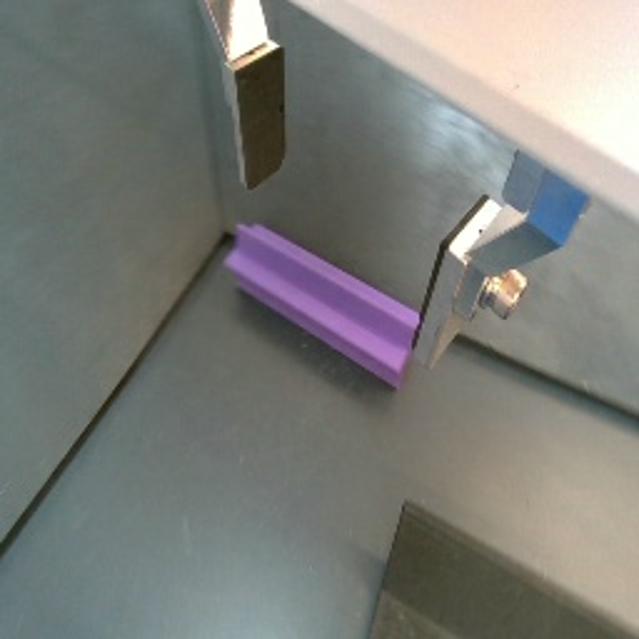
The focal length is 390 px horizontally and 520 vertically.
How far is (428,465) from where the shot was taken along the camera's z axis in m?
0.254

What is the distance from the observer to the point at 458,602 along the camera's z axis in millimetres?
199

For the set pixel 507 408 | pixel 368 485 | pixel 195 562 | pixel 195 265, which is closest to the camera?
pixel 195 562

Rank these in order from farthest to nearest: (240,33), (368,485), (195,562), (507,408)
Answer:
(507,408) > (368,485) > (195,562) > (240,33)

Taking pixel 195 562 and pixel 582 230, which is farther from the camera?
pixel 582 230

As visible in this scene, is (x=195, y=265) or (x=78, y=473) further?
(x=195, y=265)

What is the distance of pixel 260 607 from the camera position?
8.51 inches

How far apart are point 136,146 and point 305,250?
14.7cm

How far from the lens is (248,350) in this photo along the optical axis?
30.1 cm

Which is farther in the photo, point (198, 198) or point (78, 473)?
point (198, 198)

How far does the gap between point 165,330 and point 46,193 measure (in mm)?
107

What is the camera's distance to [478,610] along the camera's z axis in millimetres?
196

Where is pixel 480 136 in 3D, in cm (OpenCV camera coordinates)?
(12.3, -10.2, 28.3)

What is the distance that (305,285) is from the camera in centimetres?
28.9

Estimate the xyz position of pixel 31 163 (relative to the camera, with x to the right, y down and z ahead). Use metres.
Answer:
(-0.186, -0.079, 0.256)

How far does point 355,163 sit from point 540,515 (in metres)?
0.225

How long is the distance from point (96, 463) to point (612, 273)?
35.9 cm

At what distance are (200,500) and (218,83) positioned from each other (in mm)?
267

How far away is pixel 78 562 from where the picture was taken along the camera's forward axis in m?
0.228

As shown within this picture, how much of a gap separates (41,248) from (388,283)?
0.801ft

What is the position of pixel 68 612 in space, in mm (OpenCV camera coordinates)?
(-136, 122, 216)

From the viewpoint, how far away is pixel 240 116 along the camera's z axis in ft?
0.495

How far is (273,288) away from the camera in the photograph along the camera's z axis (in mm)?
293
